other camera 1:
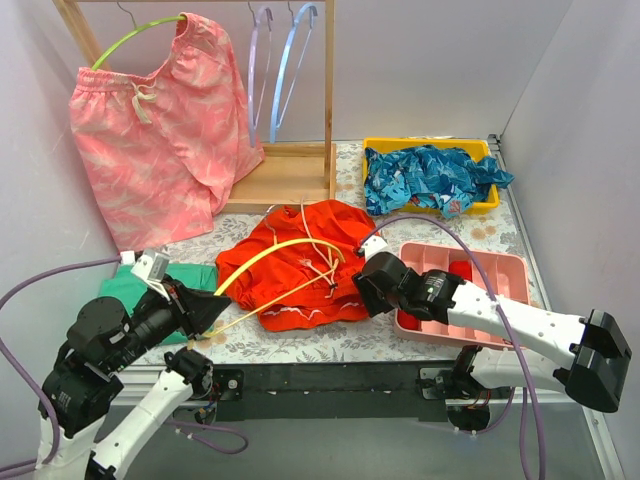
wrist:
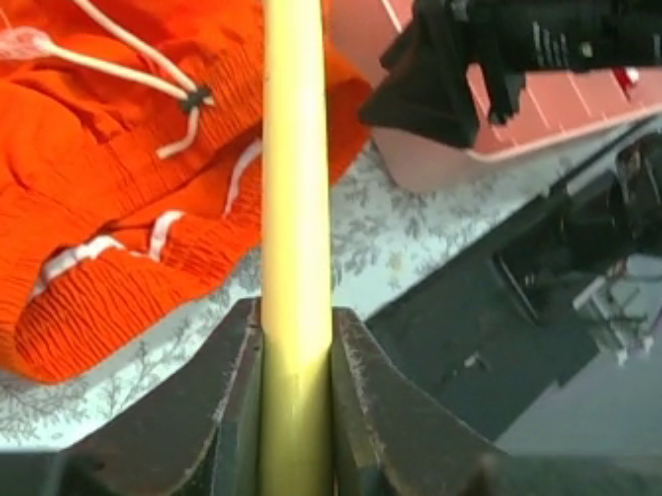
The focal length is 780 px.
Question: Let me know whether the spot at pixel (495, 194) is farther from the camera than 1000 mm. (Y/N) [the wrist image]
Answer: N

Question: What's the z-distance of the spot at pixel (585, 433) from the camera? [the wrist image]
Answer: around 607 mm

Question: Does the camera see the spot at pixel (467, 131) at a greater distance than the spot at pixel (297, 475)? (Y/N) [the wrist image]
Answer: Y

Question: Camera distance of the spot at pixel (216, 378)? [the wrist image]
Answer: around 100 mm

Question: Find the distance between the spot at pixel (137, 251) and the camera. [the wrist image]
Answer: around 457 mm

